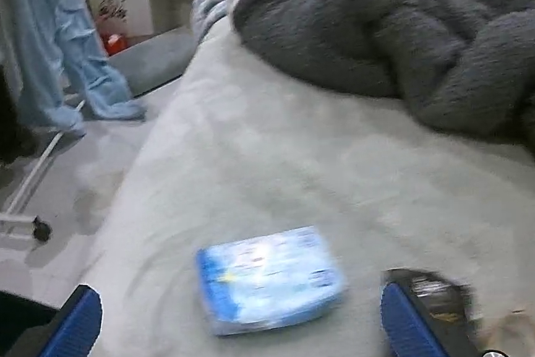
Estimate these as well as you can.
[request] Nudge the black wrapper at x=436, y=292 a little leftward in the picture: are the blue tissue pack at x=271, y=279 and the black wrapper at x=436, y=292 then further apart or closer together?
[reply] closer together
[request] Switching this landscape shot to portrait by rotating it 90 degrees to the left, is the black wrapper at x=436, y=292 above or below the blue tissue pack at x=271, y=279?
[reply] above
